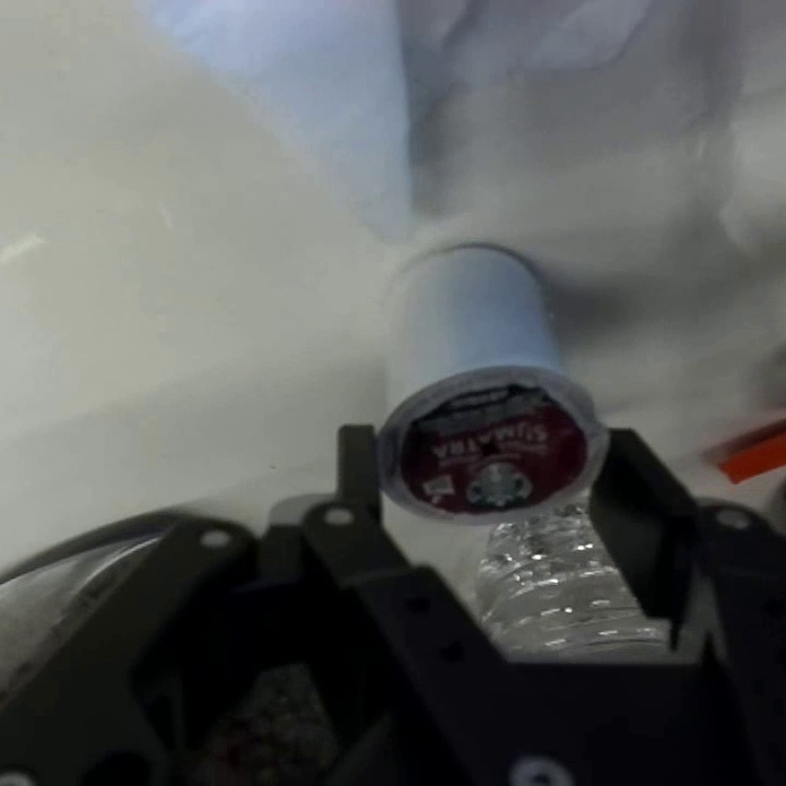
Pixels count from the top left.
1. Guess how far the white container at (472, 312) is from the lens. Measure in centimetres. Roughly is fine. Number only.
16
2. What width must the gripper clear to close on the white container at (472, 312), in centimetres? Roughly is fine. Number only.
4
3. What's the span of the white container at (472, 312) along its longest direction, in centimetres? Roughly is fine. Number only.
6
